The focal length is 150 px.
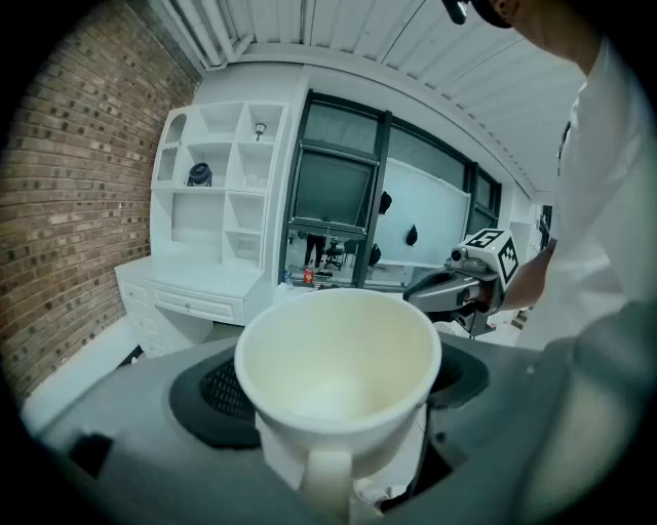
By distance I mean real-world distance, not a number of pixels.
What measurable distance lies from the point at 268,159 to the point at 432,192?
1.954 metres

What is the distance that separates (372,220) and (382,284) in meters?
0.890

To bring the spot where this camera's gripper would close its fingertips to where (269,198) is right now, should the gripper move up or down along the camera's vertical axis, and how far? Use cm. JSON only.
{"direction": "up", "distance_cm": 44.4}

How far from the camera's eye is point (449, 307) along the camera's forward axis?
17.4 centimetres

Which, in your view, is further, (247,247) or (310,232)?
(310,232)

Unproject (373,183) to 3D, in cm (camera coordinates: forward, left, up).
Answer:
(153.5, -44.5, 83.8)

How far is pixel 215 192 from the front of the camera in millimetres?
880

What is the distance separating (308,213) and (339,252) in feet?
1.866

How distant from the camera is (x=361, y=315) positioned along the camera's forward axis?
0.353ft

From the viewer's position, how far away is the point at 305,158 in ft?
4.730

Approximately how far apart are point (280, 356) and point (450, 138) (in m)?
2.694

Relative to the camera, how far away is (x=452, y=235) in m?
1.925

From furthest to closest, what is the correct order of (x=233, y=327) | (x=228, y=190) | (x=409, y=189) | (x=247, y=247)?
(x=409, y=189) > (x=233, y=327) > (x=247, y=247) > (x=228, y=190)

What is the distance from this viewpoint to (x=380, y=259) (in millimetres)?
1818

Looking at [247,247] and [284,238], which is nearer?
[247,247]

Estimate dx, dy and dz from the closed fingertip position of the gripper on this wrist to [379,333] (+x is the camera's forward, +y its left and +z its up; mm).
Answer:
(-8, -26, 1)

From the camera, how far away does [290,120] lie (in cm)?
88.3

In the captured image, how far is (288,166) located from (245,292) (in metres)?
1.161

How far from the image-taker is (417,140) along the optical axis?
1.580 metres

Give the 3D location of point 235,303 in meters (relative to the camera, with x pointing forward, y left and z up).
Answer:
(0.643, 0.449, -0.198)

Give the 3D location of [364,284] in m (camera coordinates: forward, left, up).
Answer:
(1.917, -0.419, -0.303)

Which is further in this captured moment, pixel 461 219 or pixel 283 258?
pixel 461 219

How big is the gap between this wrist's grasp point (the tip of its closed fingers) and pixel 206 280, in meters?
0.915

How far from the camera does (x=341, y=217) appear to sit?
165.9 centimetres

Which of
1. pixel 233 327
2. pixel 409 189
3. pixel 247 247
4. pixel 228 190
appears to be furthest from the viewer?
pixel 409 189

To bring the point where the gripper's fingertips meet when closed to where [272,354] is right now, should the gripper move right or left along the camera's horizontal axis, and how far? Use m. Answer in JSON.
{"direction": "left", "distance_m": 0.046}

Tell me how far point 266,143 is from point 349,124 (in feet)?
4.031
